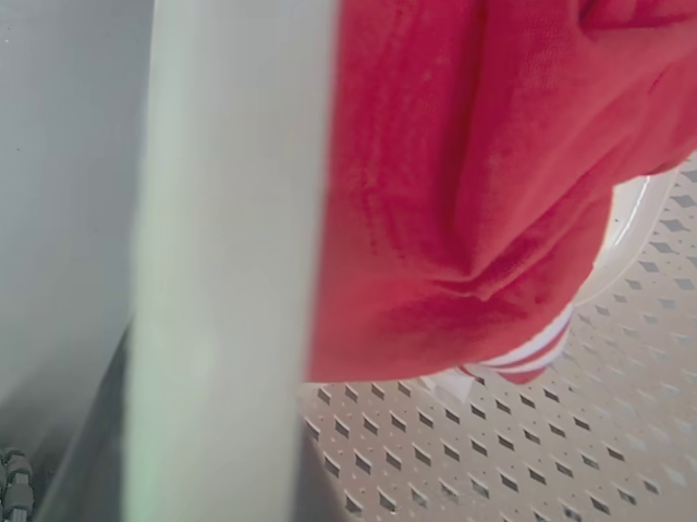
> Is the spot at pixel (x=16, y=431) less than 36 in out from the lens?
yep
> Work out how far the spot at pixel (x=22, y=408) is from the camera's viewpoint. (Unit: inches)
It's about 15.8 in away.
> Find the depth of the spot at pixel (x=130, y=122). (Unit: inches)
It's roughly 13.5 in from the lens.
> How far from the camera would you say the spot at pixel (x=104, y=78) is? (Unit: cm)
Looks like 32.5 cm.
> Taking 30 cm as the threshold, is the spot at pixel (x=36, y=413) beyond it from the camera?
yep
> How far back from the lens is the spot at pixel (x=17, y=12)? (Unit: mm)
Looks like 286 mm.
